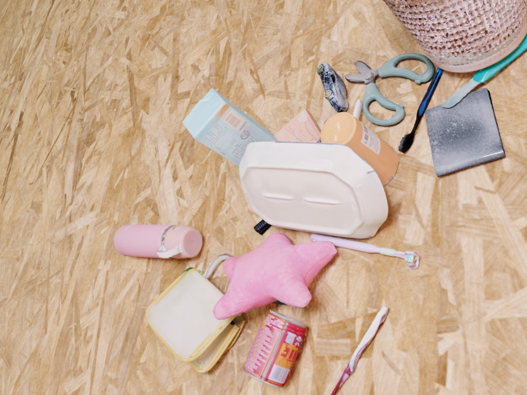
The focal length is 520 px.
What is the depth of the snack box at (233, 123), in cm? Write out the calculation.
Edge pixels: (209, 90), (275, 141)
Real size across the view ≈ 13.9 cm
Apparent size = √((275 - 209)² + (141 - 90)²) = 83 px
Depth = focal length × real size / apparent size = 520 × 13.9 / 83 = 87.1 cm
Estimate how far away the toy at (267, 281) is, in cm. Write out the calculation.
Edge pixels: (223, 267), (336, 251)
Real size across the view ≈ 17.6 cm
Apparent size = √((336 - 223)² + (267 - 251)²) = 114 px
Depth = focal length × real size / apparent size = 520 × 17.6 / 114 = 80.3 cm
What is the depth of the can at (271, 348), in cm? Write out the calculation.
Edge pixels: (289, 317), (261, 382)
Real size across the view ≈ 10.2 cm
Apparent size = √((289 - 261)² + (382 - 317)²) = 71 px
Depth = focal length × real size / apparent size = 520 × 10.2 / 71 = 74.7 cm
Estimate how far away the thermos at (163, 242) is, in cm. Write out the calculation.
Edge pixels: (113, 241), (203, 241)
Real size across the view ≈ 17.1 cm
Apparent size = 203 - 113 = 90 px
Depth = focal length × real size / apparent size = 520 × 17.1 / 90 = 98.8 cm
